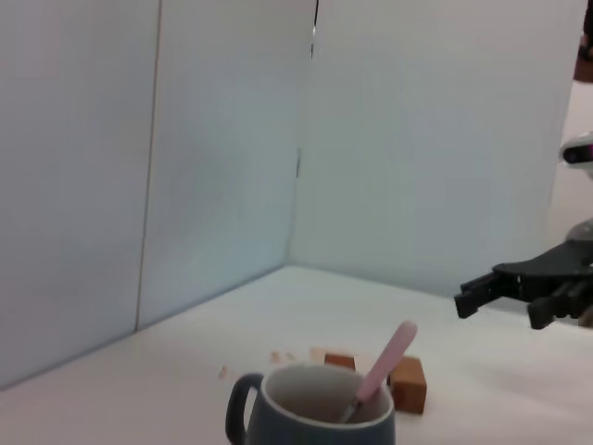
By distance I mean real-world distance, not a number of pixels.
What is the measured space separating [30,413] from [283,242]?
57.3 centimetres

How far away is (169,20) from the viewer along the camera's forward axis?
0.570m

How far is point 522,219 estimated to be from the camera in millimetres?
865

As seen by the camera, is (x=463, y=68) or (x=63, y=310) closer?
(x=63, y=310)

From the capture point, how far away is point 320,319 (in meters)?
0.725

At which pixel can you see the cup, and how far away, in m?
(320,412), 0.352 m

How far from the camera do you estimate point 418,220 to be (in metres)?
0.913

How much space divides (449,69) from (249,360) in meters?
0.554

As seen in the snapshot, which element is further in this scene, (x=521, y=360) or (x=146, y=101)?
(x=521, y=360)

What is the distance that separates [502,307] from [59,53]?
0.727 m

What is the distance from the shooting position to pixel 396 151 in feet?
2.984

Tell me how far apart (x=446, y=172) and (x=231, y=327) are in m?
0.438

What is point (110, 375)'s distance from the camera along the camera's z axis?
1.682 ft

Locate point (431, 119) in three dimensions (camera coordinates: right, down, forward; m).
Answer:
(0.220, -0.165, 0.885)

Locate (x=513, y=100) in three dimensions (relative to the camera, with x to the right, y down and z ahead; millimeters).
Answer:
(332, -185, 847)

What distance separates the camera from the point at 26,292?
466mm

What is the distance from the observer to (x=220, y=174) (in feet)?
2.371

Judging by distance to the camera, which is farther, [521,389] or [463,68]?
[463,68]
